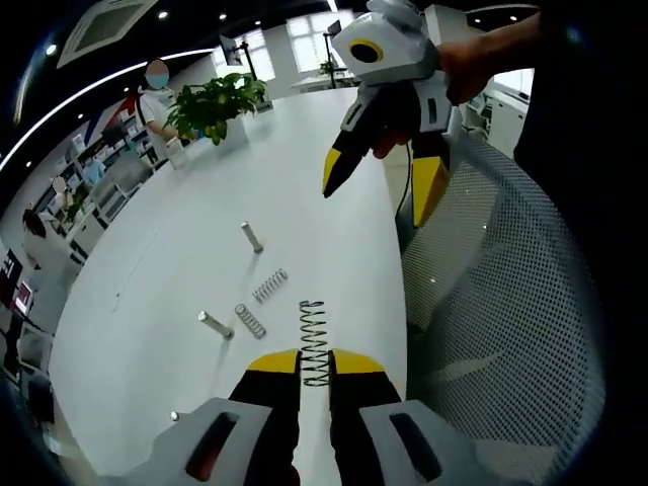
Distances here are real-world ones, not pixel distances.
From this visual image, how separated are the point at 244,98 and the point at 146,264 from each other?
2.045 ft

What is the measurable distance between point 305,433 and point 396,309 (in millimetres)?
172

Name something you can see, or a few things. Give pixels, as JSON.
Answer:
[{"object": "spring", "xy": [314, 329]}]

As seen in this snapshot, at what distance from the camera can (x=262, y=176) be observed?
49.6 centimetres

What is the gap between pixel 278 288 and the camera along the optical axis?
28.0 centimetres

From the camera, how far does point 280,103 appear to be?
126.4cm

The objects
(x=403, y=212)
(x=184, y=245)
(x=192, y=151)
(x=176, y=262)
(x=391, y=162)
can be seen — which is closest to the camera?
(x=403, y=212)

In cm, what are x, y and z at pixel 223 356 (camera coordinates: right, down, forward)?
(-12.0, 13.1, 22.7)

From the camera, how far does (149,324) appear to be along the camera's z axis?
274mm

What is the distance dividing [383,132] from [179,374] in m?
0.386

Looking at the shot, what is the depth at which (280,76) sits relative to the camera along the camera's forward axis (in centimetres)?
385.4

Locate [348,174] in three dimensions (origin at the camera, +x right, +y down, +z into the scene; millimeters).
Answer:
(30, -78, 205)

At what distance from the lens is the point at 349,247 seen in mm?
303

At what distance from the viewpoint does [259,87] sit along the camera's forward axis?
0.602m

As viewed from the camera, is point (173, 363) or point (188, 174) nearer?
point (173, 363)

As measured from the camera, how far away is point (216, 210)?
44.3cm

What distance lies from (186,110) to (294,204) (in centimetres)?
56.9

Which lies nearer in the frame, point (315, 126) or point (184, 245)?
point (184, 245)
